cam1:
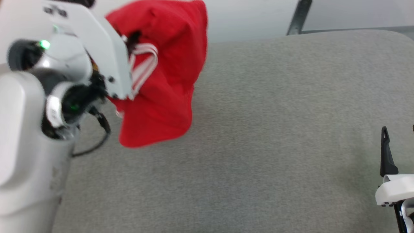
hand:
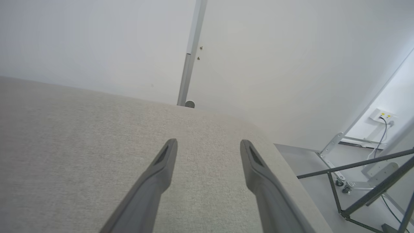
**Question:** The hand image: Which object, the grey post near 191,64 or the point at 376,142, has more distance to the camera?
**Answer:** The point at 376,142

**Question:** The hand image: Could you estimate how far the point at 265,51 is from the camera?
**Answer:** Roughly 24.5 inches

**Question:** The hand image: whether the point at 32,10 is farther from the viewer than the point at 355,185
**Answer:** No

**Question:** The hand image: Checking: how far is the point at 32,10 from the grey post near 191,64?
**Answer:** Roughly 19.5 inches

